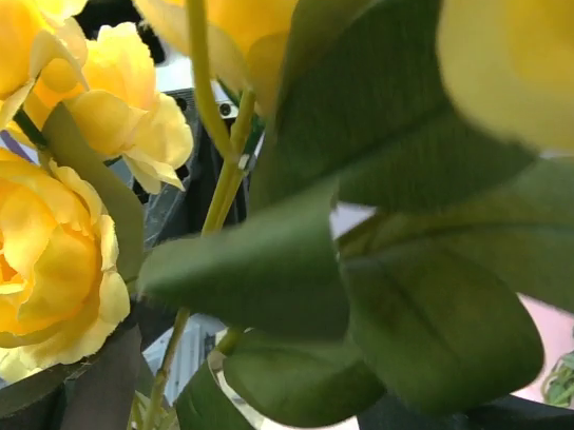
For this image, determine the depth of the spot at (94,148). 4.5 in
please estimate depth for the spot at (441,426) 3.0 in
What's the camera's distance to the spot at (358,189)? 3.3 in
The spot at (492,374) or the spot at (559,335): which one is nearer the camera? the spot at (492,374)
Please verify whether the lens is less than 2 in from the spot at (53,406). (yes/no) no
